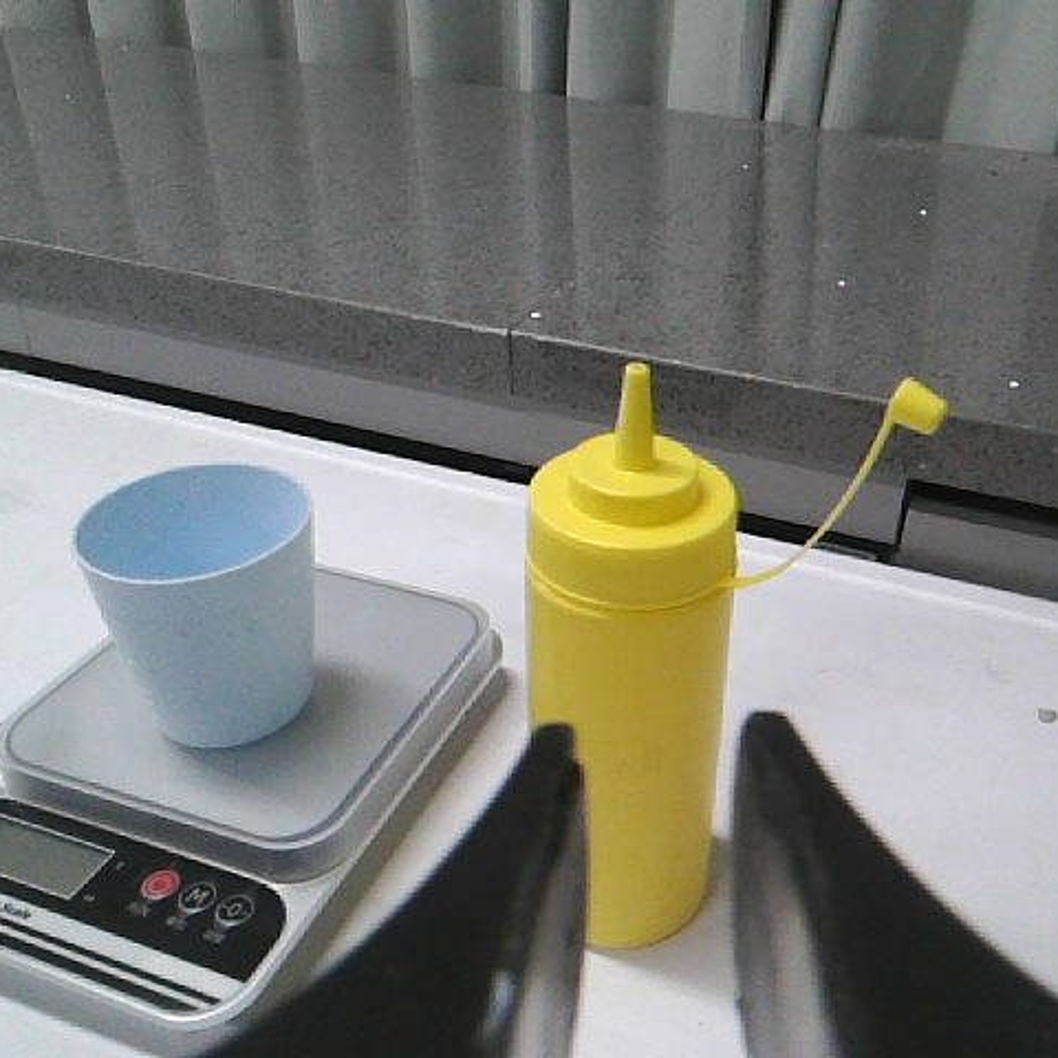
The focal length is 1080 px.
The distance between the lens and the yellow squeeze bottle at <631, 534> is 29 centimeters.
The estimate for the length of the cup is 10 centimeters.
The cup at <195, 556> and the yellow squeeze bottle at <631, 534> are 19 centimeters apart.
